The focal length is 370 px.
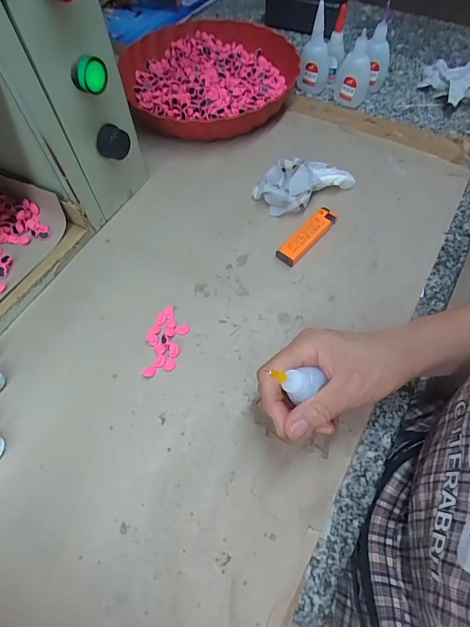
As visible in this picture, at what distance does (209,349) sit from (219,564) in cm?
16.6

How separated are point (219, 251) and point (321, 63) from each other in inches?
13.32

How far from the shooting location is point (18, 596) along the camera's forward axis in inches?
10.24

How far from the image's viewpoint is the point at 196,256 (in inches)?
15.70

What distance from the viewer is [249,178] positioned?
1.516 feet

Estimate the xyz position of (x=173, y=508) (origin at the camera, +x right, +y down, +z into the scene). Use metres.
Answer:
(-0.046, 0.144, 0.274)

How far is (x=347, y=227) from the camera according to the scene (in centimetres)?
40.9

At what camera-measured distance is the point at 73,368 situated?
0.339 meters

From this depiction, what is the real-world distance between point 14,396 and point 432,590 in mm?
339

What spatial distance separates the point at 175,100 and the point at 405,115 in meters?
0.324

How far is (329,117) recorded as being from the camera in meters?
0.515

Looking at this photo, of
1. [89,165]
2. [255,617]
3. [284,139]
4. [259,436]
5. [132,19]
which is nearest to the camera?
[255,617]

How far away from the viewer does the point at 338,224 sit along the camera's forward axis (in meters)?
0.408

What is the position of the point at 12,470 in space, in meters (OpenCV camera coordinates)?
(-0.179, 0.126, 0.297)

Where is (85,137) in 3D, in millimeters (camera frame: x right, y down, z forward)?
(-142, -167, 351)

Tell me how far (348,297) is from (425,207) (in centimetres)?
16.7

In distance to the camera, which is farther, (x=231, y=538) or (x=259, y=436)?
(x=259, y=436)

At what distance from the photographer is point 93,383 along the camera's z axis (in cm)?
32.9

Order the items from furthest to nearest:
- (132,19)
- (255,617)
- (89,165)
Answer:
(132,19)
(89,165)
(255,617)

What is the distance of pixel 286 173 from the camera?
418 mm

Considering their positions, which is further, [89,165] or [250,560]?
[89,165]

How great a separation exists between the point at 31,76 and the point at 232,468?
0.340 meters

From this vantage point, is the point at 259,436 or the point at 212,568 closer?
the point at 212,568
